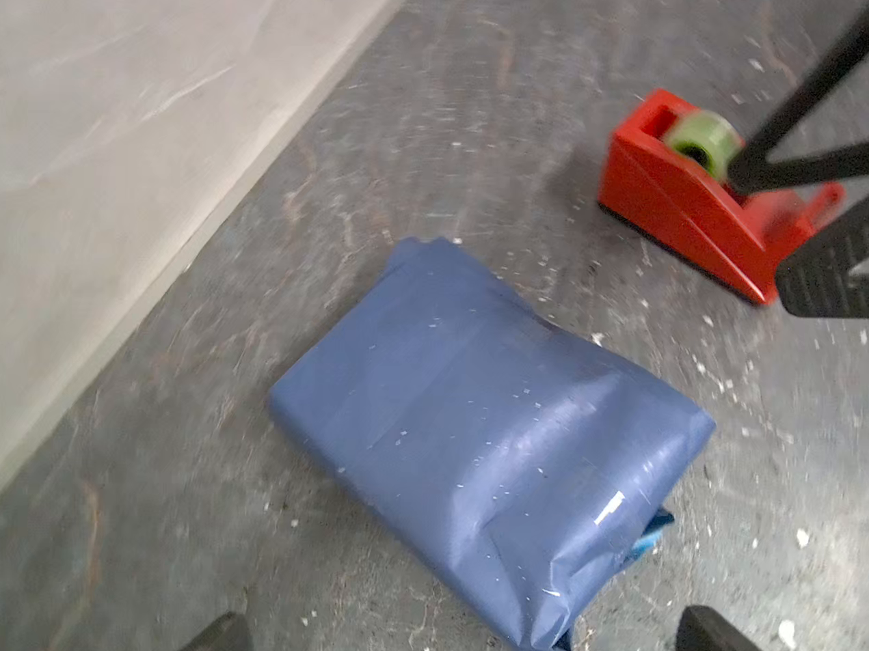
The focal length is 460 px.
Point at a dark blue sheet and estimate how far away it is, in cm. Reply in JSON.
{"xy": [517, 447], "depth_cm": 23.0}
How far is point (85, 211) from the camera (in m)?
0.375
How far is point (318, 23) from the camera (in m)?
0.487
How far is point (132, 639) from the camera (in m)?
0.292
